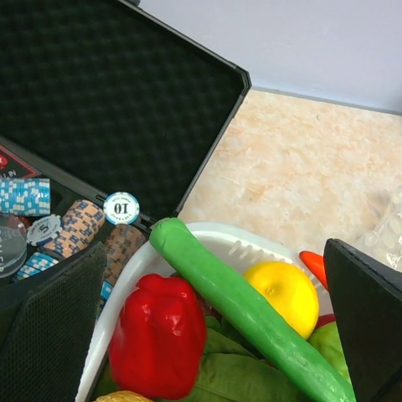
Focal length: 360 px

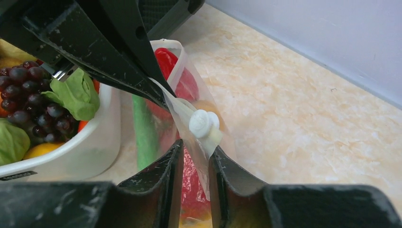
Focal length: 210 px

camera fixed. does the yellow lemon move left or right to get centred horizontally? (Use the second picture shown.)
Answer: right
